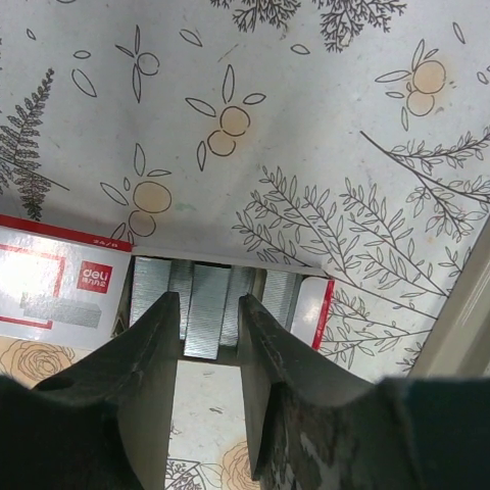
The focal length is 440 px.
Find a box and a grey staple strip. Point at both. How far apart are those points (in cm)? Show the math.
Box: at (9, 276), depth ≈ 14.2 cm
Grey staple strip: at (210, 276), depth ≈ 15.2 cm
Difference across the image ≈ 6.5 cm
Depth difference = 15.2 - 14.2 = 1.0 cm
Distance = √(difference across the image² + depth difference²) = √(6.5² + 1.0²) = 6.6 cm
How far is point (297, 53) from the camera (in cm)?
13.2
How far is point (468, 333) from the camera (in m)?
0.16
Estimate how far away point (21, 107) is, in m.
0.14
